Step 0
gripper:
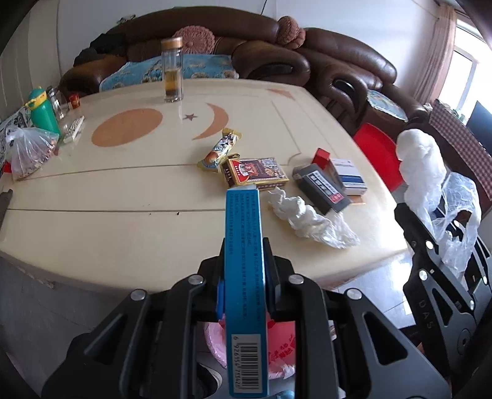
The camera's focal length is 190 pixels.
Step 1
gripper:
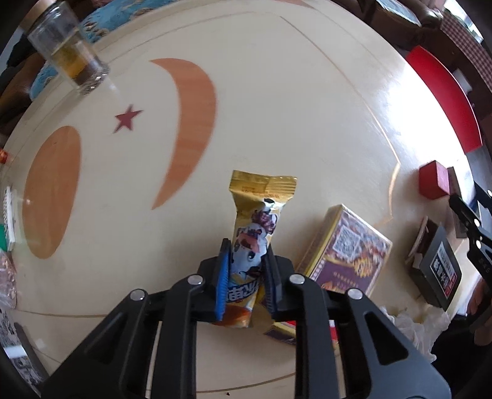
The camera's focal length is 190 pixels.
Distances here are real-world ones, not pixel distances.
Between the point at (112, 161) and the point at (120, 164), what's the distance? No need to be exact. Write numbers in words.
eleven millimetres
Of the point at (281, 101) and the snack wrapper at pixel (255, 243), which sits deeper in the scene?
the point at (281, 101)
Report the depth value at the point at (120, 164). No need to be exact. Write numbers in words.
one hundred thirty-three millimetres
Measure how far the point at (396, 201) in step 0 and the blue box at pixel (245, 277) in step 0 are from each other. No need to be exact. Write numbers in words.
one thousand four hundred forty-three millimetres
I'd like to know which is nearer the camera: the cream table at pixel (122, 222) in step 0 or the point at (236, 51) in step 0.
the cream table at pixel (122, 222) in step 0
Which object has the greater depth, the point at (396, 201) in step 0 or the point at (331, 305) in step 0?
the point at (396, 201) in step 0
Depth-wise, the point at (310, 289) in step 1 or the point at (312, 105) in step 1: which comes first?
the point at (310, 289) in step 1
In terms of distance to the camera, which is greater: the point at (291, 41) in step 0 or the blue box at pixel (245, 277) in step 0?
the point at (291, 41) in step 0
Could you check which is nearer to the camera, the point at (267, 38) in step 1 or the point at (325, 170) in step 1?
the point at (325, 170) in step 1
